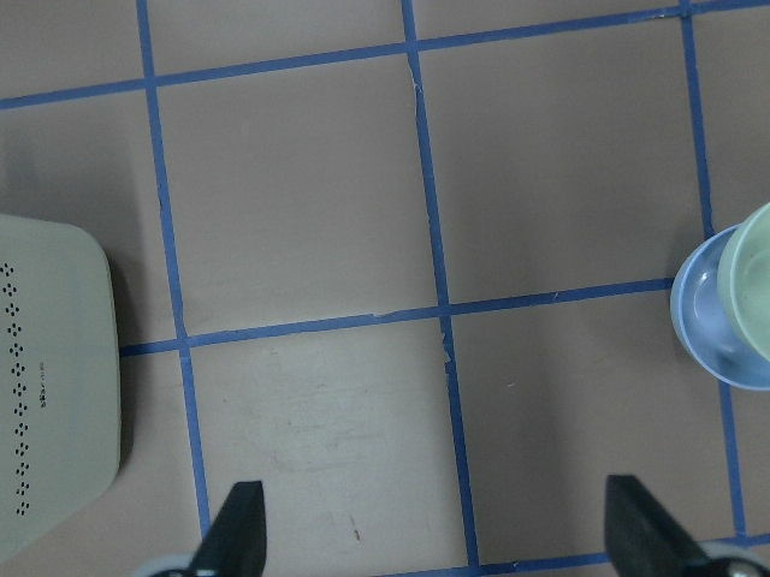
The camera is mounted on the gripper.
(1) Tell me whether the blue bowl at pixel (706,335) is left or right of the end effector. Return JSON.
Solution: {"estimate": "right"}
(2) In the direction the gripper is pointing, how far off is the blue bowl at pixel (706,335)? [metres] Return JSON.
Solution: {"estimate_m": 0.295}
